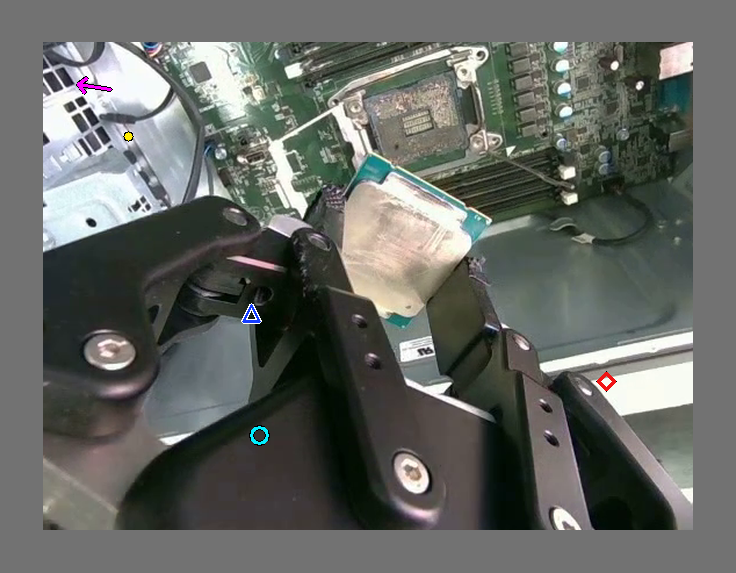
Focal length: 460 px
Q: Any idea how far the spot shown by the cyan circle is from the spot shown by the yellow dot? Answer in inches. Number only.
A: 12.8
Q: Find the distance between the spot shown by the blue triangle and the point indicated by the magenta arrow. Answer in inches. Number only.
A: 11.3
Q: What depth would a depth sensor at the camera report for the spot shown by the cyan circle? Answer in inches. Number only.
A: 2.5
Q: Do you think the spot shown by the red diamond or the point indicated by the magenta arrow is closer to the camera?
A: spot shown by the red diamond
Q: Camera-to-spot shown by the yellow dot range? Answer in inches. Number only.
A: 12.6
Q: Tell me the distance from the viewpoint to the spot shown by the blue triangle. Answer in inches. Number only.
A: 4.2
